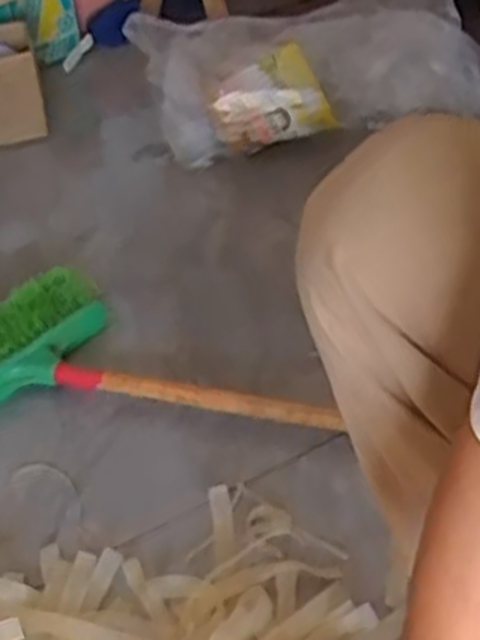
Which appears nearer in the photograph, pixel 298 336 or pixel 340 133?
pixel 298 336

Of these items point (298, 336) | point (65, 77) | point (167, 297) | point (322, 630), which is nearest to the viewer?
point (322, 630)

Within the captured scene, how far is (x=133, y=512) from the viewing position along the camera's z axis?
81.3cm

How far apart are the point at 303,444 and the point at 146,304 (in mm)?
292

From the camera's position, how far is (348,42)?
49.00 inches

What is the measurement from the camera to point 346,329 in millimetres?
405

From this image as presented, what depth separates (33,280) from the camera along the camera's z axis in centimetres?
103.6

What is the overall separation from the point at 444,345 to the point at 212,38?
95.9cm

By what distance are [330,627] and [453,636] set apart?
0.380m

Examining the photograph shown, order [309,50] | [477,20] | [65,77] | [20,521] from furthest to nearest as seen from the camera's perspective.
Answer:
[65,77]
[477,20]
[309,50]
[20,521]

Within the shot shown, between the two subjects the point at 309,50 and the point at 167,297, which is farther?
the point at 309,50

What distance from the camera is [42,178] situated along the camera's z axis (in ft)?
4.562

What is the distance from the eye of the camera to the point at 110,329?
1.022 metres

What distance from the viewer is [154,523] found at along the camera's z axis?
0.801m

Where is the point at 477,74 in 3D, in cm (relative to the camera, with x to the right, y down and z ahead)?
(30.3, -31.3, 124.4)

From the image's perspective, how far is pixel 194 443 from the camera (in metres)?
0.881

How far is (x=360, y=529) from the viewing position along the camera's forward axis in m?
0.787

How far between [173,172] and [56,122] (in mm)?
243

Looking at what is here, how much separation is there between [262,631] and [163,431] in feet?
0.837

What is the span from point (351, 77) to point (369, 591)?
731mm

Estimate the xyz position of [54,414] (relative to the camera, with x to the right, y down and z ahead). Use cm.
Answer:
(-18.4, 9.4, 90.5)

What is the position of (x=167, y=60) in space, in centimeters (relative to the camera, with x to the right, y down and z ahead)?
(-9.8, -34.6, 126.4)

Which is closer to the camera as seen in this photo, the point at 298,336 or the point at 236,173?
the point at 298,336
